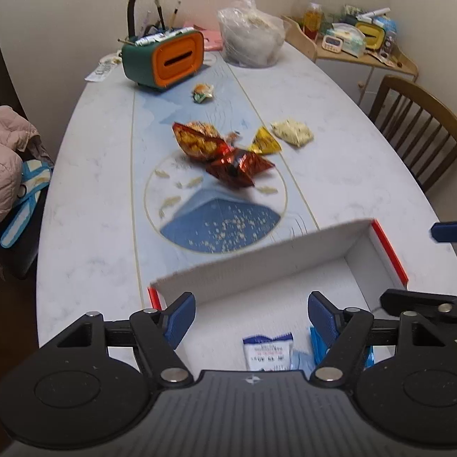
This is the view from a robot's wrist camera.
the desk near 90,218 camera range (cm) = 39
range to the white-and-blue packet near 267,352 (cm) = 30
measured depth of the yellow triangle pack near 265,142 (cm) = 48
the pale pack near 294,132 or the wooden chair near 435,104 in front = pale pack
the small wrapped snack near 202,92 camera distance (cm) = 56
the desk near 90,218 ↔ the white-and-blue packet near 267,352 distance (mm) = 355
